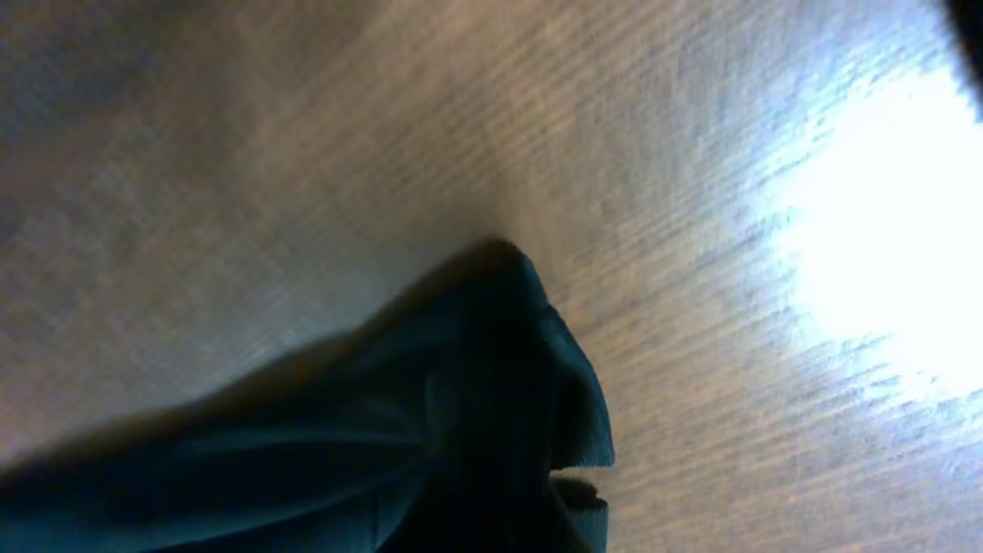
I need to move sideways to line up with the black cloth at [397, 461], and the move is 2 cm left.
